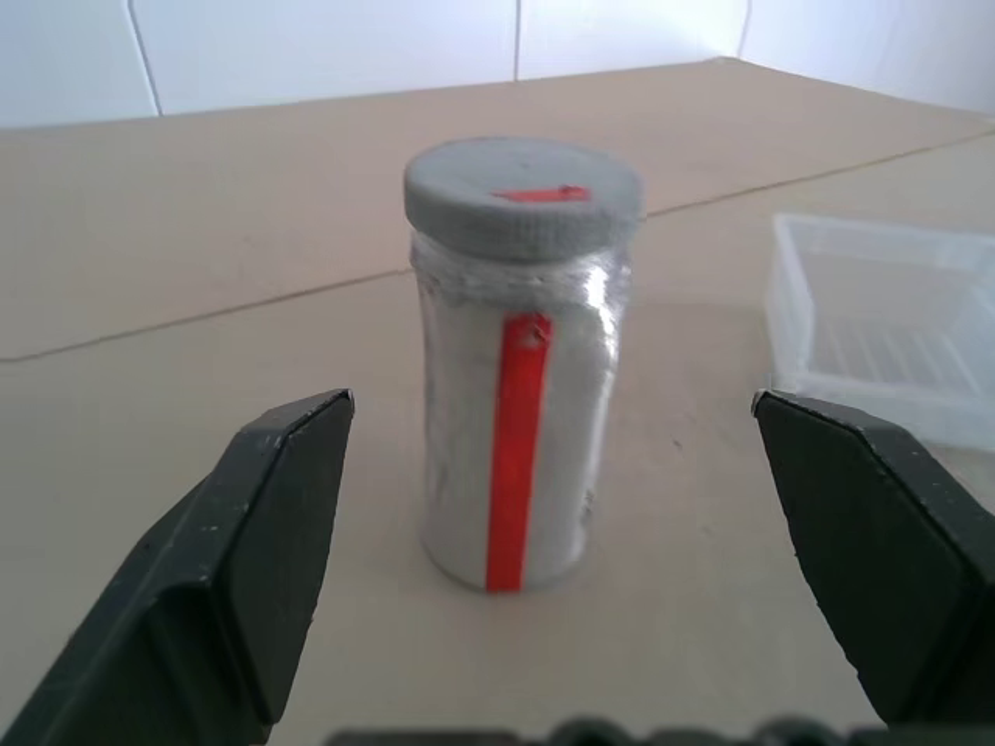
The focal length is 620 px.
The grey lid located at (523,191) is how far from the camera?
12.7 cm
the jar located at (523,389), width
4.8 cm
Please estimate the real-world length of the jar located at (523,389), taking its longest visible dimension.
12.2 cm
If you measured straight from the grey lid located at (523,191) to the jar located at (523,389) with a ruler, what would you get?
4.5 cm
